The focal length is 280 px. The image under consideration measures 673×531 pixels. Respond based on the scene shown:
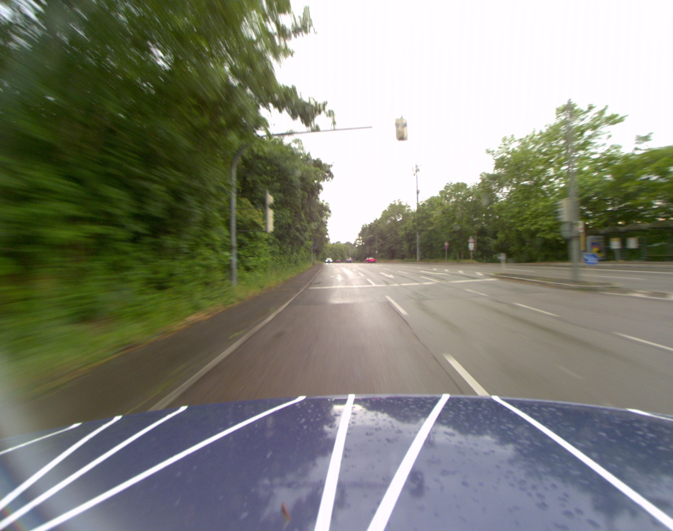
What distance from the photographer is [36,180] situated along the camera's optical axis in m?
4.18

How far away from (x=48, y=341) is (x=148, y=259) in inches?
128

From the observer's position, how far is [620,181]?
19809mm

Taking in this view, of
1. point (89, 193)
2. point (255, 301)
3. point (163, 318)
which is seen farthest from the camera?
point (255, 301)

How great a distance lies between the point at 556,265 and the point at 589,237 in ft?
24.9

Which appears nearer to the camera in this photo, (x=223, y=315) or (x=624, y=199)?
(x=223, y=315)

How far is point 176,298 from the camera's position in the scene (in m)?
6.86

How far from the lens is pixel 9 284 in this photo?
476 centimetres

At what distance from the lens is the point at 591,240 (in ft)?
72.4

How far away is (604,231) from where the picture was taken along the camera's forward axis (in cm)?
2210

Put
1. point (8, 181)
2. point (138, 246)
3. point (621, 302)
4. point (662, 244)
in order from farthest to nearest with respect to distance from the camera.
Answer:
1. point (662, 244)
2. point (138, 246)
3. point (621, 302)
4. point (8, 181)

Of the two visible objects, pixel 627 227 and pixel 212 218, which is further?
pixel 627 227

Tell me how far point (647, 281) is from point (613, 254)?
1736cm

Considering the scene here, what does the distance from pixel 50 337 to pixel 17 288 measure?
1.17 m

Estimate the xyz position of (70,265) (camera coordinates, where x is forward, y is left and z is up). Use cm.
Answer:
(578, 516, 2)

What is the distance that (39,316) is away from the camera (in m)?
4.29

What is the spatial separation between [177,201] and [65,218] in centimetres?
270

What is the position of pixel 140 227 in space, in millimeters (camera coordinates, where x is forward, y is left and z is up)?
(7102, 4757, 944)

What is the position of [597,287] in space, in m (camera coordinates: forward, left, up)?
(8.32, -8.21, -0.69)

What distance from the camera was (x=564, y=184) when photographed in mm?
22815

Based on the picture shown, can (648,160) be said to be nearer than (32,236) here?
No

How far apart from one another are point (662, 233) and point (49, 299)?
31.7 meters

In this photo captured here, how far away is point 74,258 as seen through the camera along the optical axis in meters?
5.48
